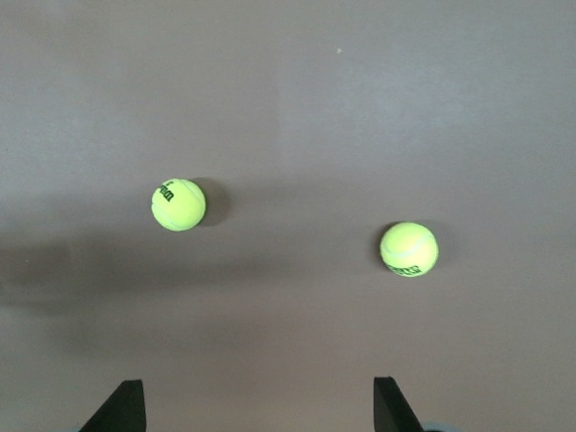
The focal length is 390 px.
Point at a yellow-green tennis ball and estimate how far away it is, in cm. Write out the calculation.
Pixel: (409, 249)
Endpoints: (381, 249), (438, 249)
Apparent size = 438 - 381 = 57 px
True size ~ 6.8 cm
Depth = focal length * true size / apparent size = 390 * 6.8 / 57 = 46.5 cm
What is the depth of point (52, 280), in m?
0.597
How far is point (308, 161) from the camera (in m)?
0.510
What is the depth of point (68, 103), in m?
0.523
